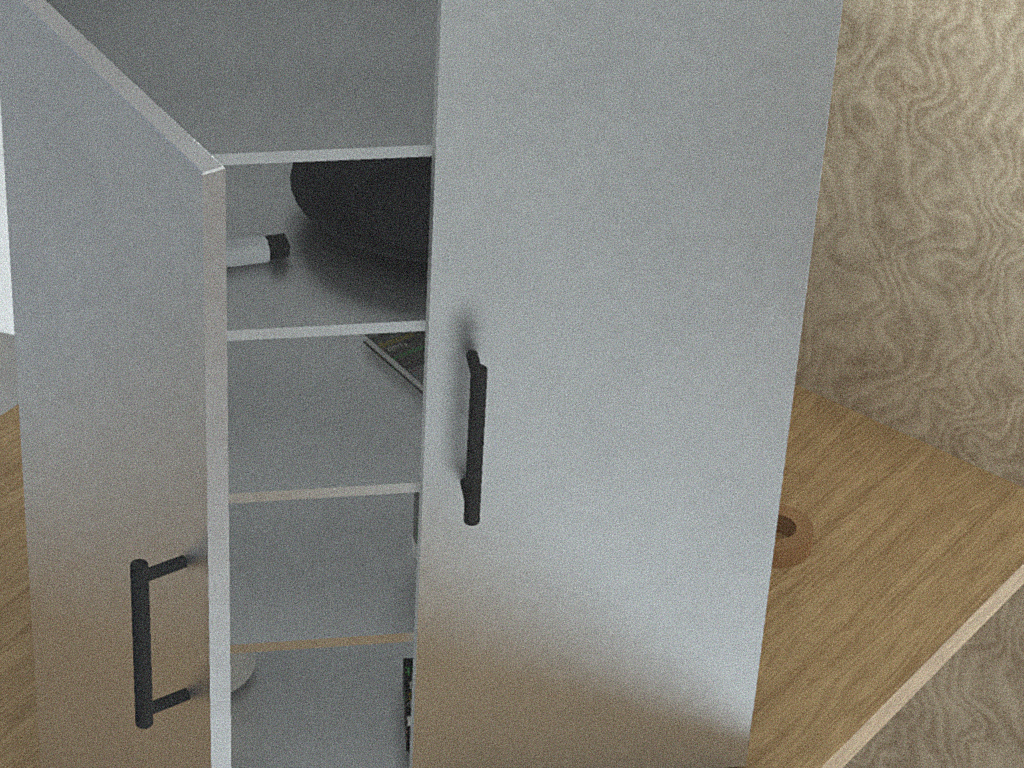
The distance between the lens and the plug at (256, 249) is 2.01 m.
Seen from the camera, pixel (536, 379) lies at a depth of 2.00 m.
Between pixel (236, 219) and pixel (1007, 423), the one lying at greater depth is pixel (1007, 423).
